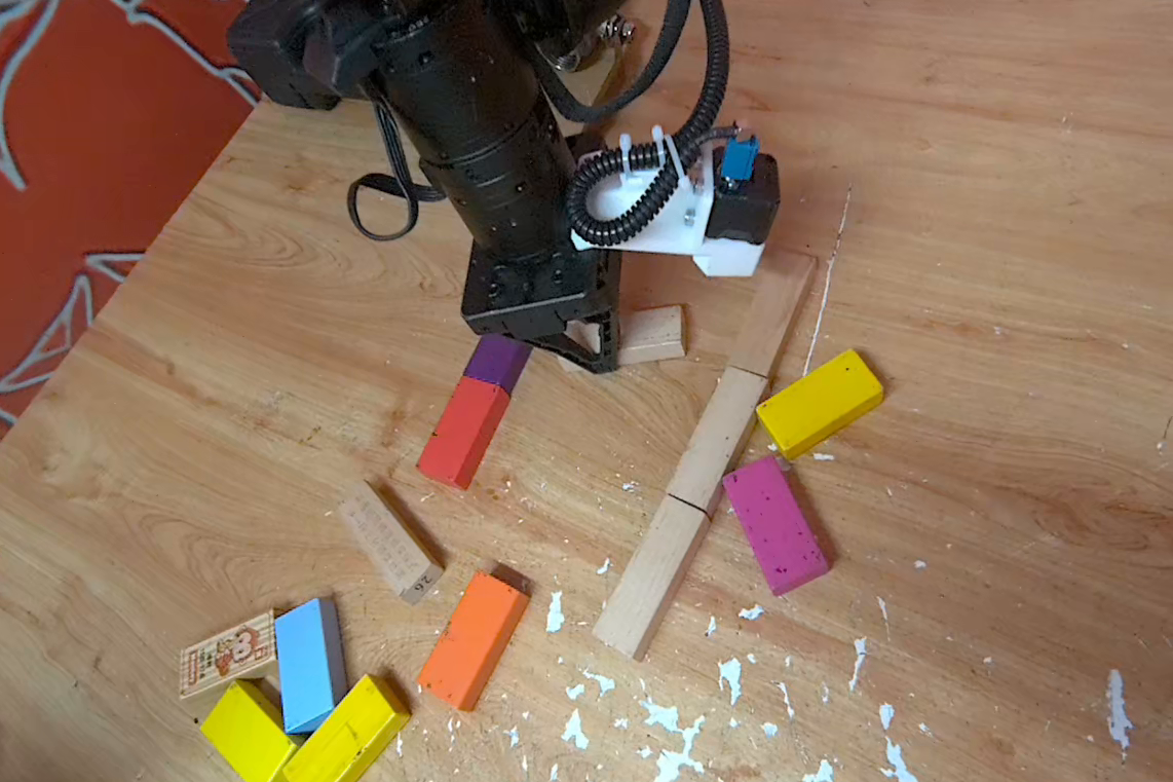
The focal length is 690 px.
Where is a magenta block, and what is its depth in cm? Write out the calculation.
Location: (776, 526)
Opposite edges: (747, 464), (803, 583)
Apparent size = sqrt((803 - 747)^2 + (583 - 464)^2) = 132 px
Actual size ≈ 6.2 cm
Depth = focal length * actual size / apparent size = 690 * 6.2 / 132 = 32.4 cm
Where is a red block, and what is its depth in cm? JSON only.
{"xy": [462, 430], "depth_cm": 40.8}
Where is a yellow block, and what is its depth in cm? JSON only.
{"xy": [818, 402], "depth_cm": 35.7}
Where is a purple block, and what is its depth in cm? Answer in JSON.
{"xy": [495, 360], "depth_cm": 42.2}
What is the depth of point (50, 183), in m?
0.546
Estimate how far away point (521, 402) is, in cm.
42.2
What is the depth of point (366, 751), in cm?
34.6
